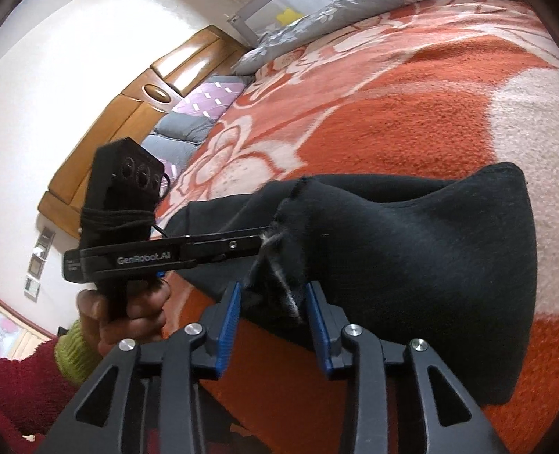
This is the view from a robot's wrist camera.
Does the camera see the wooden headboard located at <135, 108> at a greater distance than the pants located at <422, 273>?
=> Yes
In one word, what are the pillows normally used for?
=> Sleeping
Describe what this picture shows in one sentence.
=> A black gripper is over a dark piece of clothing lying on a bed with an orange and white patterned cover, with pillows and a wooden headboard behind it.
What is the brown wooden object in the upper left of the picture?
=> A headboard
